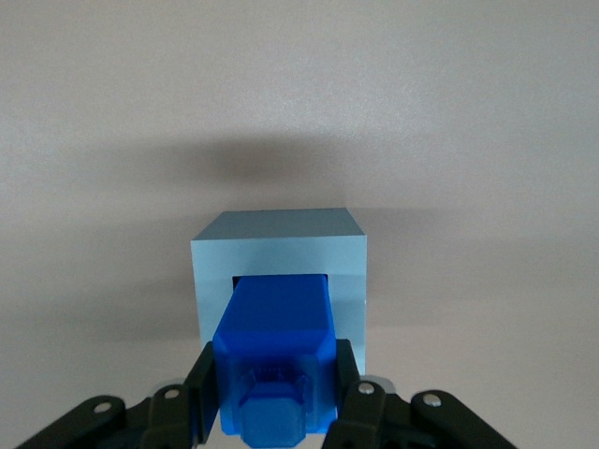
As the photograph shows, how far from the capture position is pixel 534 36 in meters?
0.236

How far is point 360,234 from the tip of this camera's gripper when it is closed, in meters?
0.070

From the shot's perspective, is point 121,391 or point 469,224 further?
point 121,391

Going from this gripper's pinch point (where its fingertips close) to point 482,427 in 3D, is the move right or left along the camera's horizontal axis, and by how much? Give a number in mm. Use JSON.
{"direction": "right", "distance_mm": 53}

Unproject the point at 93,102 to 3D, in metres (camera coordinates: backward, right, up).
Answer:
(-0.242, -0.143, 0.083)

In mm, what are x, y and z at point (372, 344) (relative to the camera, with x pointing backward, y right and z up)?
(-284, 55, -95)

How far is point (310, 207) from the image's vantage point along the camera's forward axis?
260 mm

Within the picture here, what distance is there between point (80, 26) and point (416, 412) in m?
0.286

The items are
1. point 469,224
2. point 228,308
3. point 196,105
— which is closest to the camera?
point 228,308

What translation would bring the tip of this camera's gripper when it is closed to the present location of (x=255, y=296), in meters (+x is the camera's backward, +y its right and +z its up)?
(-0.011, -0.012, 0.020)

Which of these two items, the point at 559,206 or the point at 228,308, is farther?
the point at 559,206

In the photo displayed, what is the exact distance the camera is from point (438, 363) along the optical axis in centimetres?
28.8

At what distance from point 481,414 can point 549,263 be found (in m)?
0.139

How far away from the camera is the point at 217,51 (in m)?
0.236

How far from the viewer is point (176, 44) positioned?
0.772 feet

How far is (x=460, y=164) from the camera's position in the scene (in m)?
0.254

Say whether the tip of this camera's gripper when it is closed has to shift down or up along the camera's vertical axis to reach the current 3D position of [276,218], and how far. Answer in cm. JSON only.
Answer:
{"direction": "up", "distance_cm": 5.8}

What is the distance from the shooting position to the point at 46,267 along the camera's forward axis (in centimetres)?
26.8

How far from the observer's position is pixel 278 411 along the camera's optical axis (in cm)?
11.8

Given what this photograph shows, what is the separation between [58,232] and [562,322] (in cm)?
39.1

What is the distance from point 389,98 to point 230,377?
200 mm

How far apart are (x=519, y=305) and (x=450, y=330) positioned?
0.057m

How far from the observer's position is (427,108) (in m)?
0.246

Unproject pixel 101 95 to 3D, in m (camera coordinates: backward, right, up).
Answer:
(-0.242, -0.137, 0.087)

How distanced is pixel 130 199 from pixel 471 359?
290mm

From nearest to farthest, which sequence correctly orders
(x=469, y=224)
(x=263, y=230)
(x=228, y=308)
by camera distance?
1. (x=228, y=308)
2. (x=263, y=230)
3. (x=469, y=224)
